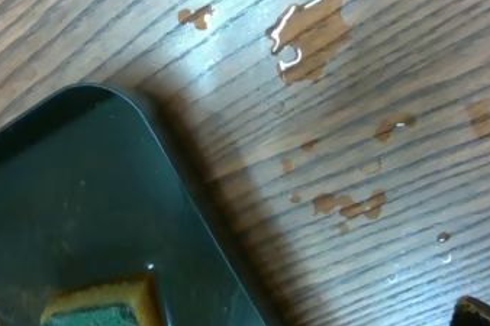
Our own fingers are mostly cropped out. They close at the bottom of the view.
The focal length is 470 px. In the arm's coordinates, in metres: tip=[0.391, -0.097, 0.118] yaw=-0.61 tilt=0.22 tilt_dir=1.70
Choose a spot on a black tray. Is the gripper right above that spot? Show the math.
Black tray: pixel (36, 238)
Where the gripper would land: (262, 154)
Error right in the image ≈ -0.114 m
Error up in the image ≈ -0.050 m
Image right, in the arm's axes = (cos(yaw), sin(yaw)) = (cos(-0.61), sin(-0.61)) = (0.820, -0.573)
Image up, in the arm's axes = (-sin(yaw), cos(yaw)) = (0.573, 0.820)
Move = error right * image right + error up * image up = -0.114 * (0.820, -0.573) + (-0.050) * (0.573, 0.820) = (-0.122, 0.024) m
Target = tip + move = (0.391, -0.097) + (-0.122, 0.024) = (0.269, -0.073) m
Distance to move = sqrt((-0.122)^2 + 0.024^2) = 0.124 m
Lined up (within 0.02 m)? 0.124 >= 0.02, so no
